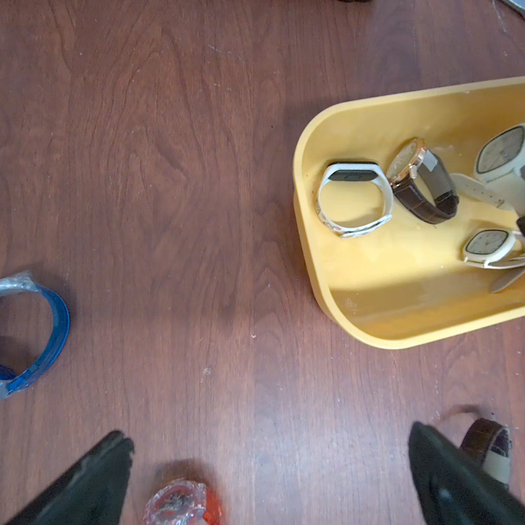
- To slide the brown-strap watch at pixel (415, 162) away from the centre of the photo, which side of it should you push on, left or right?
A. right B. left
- B. left
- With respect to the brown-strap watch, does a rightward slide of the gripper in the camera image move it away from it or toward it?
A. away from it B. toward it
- B. toward it
